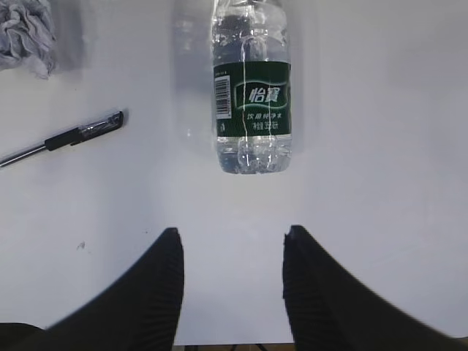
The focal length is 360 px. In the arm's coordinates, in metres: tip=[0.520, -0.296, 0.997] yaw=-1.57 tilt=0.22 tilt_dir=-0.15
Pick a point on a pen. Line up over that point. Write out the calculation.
Pen: at (69, 138)
Spot straight below the gripper: (221, 153)
Error right in the image: about -0.127 m
Error up in the image: about 0.006 m
Image right, in the arm's axes = (cos(yaw), sin(yaw)) = (cos(-1.57), sin(-1.57)) = (0.001, -1.000)
Image up, in the arm's axes = (-sin(yaw), cos(yaw)) = (1.000, 0.001)
Move = error right * image right + error up * image up = -0.127 * (0.001, -1.000) + 0.006 * (1.000, 0.001) = (0.006, 0.127) m
Goal = tip + move = (0.520, -0.296) + (0.006, 0.127) = (0.526, -0.169) m
Length of the move = sqrt(0.006^2 + 0.127^2) = 0.127 m
Lined up already (within 0.02 m)? 0.127 >= 0.02, so no
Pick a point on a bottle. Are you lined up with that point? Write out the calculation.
Bottle: at (252, 88)
Spot straight below the gripper: (221, 153)
Error right in the image: about 0.022 m
Error up in the image: about 0.049 m
Image right, in the arm's axes = (cos(yaw), sin(yaw)) = (cos(-1.57), sin(-1.57)) = (0.001, -1.000)
Image up, in the arm's axes = (-sin(yaw), cos(yaw)) = (1.000, 0.001)
Move = error right * image right + error up * image up = 0.022 * (0.001, -1.000) + 0.049 * (1.000, 0.001) = (0.049, -0.022) m
Goal = tip + move = (0.520, -0.296) + (0.049, -0.022) = (0.569, -0.318) m
Length of the move = sqrt(0.049^2 + (-0.022)^2) = 0.054 m
Lined up (within 0.02 m)? 0.054 >= 0.02, so no
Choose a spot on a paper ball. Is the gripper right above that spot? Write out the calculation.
Paper ball: at (25, 33)
Spot straight below the gripper: (221, 153)
Error right in the image: about -0.144 m
Error up in the image: about 0.088 m
Image right, in the arm's axes = (cos(yaw), sin(yaw)) = (cos(-1.57), sin(-1.57)) = (0.001, -1.000)
Image up, in the arm's axes = (-sin(yaw), cos(yaw)) = (1.000, 0.001)
Move = error right * image right + error up * image up = -0.144 * (0.001, -1.000) + 0.088 * (1.000, 0.001) = (0.088, 0.144) m
Goal = tip + move = (0.520, -0.296) + (0.088, 0.144) = (0.608, -0.152) m
Length of the move = sqrt(0.088^2 + 0.144^2) = 0.169 m
Lined up (within 0.02 m)? 0.169 >= 0.02, so no
